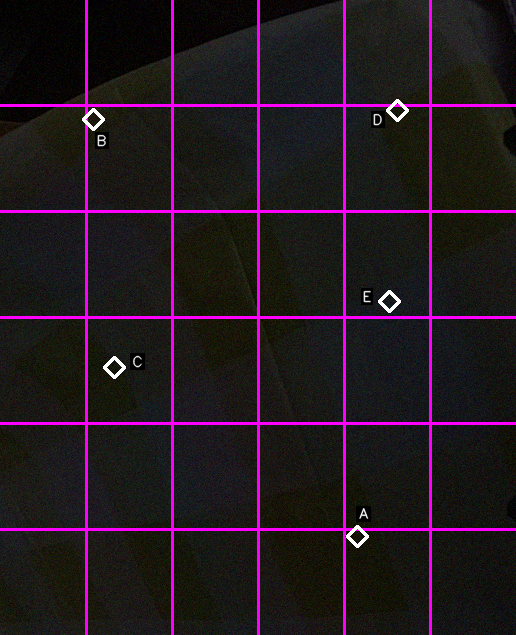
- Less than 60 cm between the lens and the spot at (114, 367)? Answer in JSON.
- {"estimate": true}
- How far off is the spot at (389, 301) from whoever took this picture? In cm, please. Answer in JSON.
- {"estimate_cm": 19.0}
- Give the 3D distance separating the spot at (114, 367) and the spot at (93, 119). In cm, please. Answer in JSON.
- {"estimate_cm": 12.3}
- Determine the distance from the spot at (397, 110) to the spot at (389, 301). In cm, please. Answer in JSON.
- {"estimate_cm": 6.4}
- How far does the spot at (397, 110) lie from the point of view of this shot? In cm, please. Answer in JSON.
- {"estimate_cm": 18.4}
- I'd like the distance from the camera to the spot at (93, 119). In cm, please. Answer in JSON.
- {"estimate_cm": 20.8}
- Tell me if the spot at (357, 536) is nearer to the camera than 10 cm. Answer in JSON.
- {"estimate": false}
